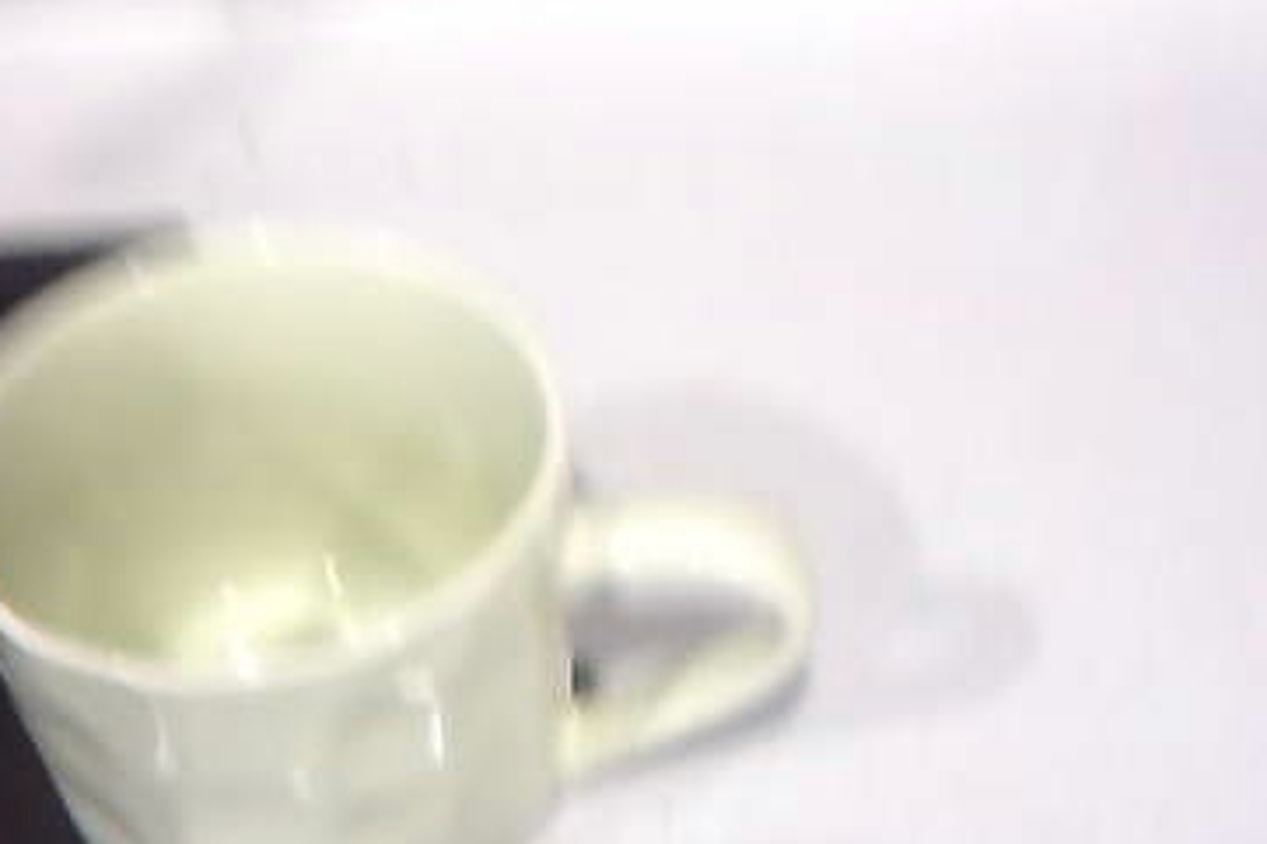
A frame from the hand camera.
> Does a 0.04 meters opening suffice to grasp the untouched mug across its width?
nope
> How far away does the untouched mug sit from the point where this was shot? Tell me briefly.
Somewhere near 0.298 meters.
